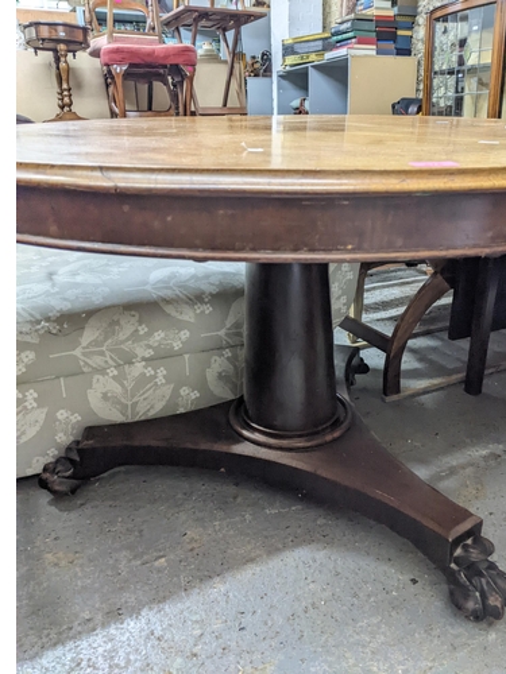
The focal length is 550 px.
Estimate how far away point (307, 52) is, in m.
3.33
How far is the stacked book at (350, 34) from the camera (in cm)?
284.0
